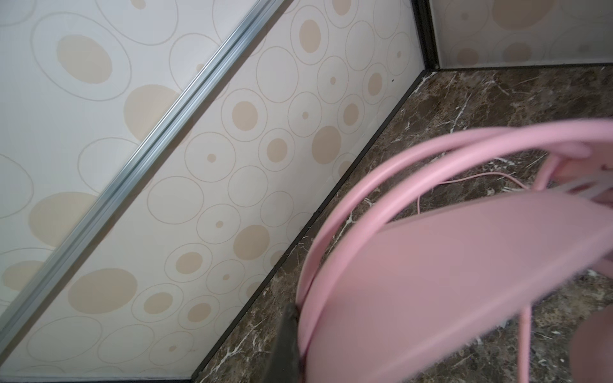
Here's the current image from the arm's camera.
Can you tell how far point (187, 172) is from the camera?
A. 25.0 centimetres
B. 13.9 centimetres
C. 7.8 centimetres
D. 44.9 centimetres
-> D
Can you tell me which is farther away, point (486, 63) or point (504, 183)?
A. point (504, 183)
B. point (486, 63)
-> B
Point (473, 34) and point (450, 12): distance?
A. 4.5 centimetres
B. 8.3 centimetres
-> B
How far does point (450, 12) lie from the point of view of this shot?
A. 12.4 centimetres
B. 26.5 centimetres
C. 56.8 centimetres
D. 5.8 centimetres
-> C
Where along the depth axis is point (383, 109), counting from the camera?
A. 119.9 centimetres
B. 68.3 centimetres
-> B
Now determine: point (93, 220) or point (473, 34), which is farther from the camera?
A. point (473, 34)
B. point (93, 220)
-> A
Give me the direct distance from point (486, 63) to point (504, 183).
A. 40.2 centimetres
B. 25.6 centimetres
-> A
